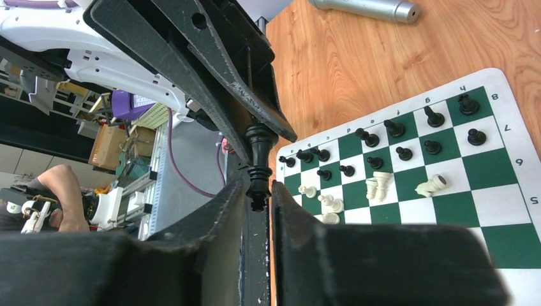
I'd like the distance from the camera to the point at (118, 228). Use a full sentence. The camera's distance to the point at (118, 228) comes out to 96.6 centimetres.
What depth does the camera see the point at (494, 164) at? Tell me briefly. The point at (494, 164) sits 27.0 centimetres from the camera.
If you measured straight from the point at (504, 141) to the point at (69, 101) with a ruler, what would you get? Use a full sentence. The real-world distance between the point at (504, 141) and the point at (69, 101) is approximately 514.6 centimetres.
